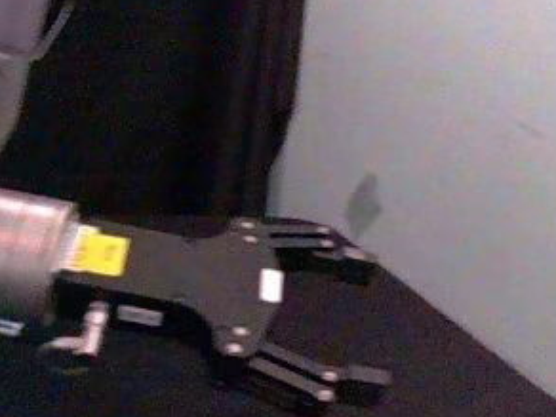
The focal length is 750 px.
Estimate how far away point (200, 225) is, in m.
0.83
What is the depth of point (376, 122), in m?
0.79
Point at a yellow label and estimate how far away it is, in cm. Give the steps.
Pixel: (101, 252)
Edge pixels: (75, 247), (126, 259)
Span in pixels = sqrt((126 - 75)**2 + (259 - 247)**2) = 52 px
Actual span ~ 2.3 cm
Distance from the camera = focal length * actual span / span in pixels = 750 * 2.3 / 52 = 33.2 cm
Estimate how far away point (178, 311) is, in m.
0.32
